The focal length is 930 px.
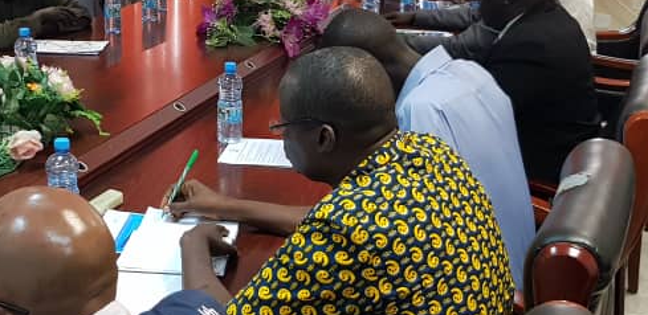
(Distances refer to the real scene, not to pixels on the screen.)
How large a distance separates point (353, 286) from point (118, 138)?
118 centimetres

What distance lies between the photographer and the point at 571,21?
274 cm

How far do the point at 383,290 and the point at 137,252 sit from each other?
0.63 metres

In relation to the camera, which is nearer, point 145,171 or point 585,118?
point 145,171

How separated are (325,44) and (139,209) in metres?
0.69

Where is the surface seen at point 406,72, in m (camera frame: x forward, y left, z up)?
(2.30, -0.20, 0.21)

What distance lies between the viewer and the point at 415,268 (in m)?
1.28

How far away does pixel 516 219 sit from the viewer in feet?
6.63

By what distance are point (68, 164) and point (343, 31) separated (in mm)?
746

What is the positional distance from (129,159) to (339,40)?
23.4 inches

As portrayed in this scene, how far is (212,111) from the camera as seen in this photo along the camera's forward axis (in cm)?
266

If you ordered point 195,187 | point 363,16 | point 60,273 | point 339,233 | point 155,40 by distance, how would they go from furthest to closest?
point 155,40, point 363,16, point 195,187, point 339,233, point 60,273

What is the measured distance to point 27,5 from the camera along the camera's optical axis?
369cm

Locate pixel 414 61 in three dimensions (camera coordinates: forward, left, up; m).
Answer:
(2.33, -0.22, 0.24)

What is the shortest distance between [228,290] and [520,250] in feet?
2.30

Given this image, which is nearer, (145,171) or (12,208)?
(12,208)

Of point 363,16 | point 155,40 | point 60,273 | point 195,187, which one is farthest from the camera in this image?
point 155,40

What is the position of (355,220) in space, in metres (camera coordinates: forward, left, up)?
(1.26, -0.04, -0.08)

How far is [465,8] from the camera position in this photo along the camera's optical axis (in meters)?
3.92

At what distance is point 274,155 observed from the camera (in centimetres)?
230

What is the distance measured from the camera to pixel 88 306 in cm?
109

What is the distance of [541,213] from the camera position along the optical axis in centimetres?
233
